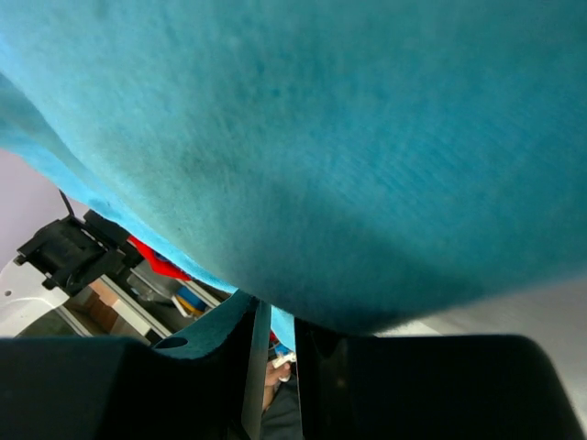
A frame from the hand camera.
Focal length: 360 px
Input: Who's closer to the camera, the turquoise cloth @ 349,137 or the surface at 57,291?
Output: The turquoise cloth @ 349,137, by the look of it.
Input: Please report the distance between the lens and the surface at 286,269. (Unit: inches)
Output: Looks like 3.4in.
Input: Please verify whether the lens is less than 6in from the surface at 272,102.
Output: yes
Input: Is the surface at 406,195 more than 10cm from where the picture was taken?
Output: no
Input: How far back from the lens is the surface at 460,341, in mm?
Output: Roughly 33mm.
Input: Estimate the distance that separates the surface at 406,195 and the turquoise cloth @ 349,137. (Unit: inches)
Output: Around 0.6in, point to point.
